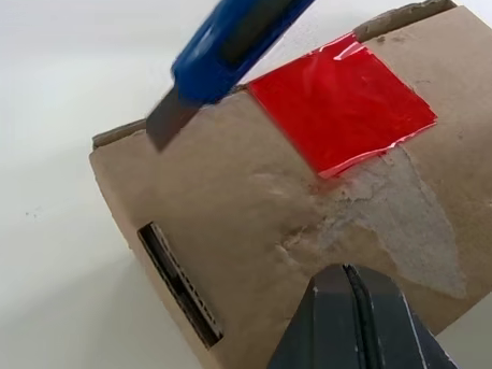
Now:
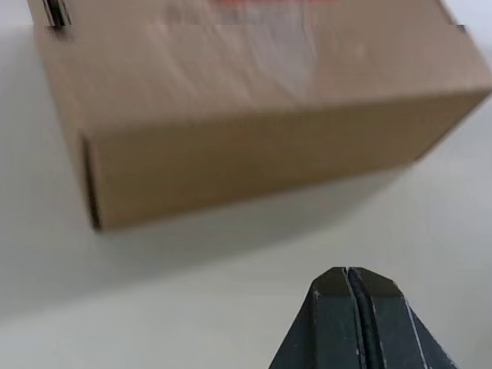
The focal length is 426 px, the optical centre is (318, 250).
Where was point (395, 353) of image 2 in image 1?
on the gripper
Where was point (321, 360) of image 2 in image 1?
on the gripper
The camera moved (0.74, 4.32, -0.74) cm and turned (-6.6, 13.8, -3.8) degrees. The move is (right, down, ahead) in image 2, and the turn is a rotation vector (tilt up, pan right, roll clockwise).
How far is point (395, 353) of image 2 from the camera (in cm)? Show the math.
In image 1: it moves with the camera, so can't triangulate
Depth by eye ~ 6.3 cm
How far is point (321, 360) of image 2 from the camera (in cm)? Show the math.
In image 1: it moves with the camera, so can't triangulate
Depth by eye ~ 6.3 cm
